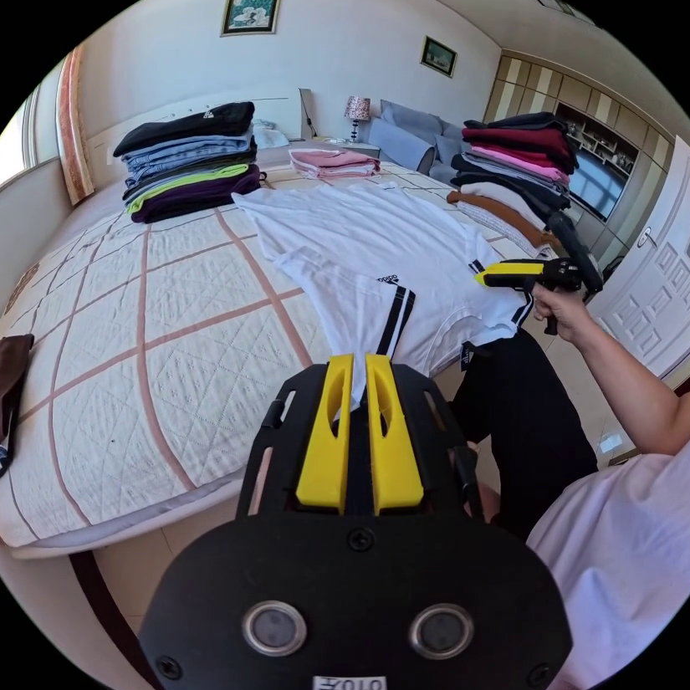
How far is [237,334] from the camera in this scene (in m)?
0.255

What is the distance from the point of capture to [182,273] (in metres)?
0.313

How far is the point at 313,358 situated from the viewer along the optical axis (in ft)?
0.853

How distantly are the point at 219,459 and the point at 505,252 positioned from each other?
716 mm

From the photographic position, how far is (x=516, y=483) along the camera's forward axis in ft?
0.932

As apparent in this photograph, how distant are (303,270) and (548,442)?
45.2 cm

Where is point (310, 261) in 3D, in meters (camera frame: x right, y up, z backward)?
(-0.047, 0.114, -0.309)

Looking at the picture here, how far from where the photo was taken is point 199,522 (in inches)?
8.84

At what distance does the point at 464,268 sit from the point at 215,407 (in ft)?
1.509

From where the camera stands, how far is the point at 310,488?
61 millimetres

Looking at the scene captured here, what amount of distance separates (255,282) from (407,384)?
11.01 inches

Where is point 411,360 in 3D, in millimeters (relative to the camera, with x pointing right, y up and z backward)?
(94, -21, -322)

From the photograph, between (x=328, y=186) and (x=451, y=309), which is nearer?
(x=451, y=309)

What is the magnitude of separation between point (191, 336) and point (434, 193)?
34.83 inches

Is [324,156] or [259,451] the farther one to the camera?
[324,156]

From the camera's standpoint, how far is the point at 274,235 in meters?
0.391

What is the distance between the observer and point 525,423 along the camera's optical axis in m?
0.308

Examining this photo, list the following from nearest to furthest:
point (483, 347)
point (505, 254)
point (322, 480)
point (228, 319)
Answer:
1. point (322, 480)
2. point (228, 319)
3. point (483, 347)
4. point (505, 254)

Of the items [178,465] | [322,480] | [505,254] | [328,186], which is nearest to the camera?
[322,480]

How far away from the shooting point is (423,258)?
1.305 ft

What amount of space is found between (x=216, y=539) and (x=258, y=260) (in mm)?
365

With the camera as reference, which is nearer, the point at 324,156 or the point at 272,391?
the point at 272,391

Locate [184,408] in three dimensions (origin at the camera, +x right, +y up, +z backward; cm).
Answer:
(-16.6, -6.3, -20.3)
